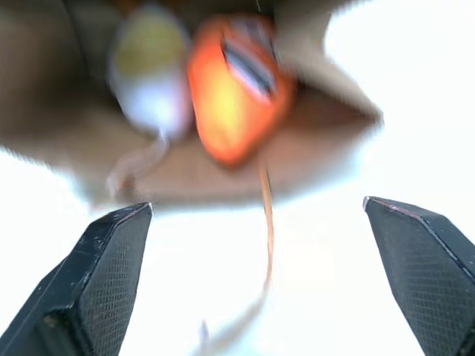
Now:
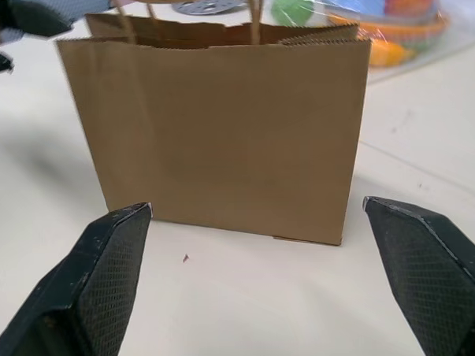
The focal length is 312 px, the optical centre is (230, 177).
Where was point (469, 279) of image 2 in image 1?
on the gripper
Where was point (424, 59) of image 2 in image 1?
out of view
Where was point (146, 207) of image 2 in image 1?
on the gripper
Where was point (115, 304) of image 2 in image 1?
on the gripper
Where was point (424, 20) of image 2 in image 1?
out of view
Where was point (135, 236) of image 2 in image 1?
on the gripper
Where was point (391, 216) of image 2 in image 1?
on the gripper
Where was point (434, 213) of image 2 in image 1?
on the gripper
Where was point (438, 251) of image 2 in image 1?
on the gripper
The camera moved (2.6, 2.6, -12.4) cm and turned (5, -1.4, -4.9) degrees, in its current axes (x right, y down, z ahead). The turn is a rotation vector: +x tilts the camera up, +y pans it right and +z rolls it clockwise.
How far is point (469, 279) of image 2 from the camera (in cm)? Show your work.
In image 1: it moves with the camera, so can't triangulate
Depth by eye ≈ 5.8 cm
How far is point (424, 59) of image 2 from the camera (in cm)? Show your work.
In image 1: out of view, so can't triangulate
Depth by eye ≈ 45.7 cm
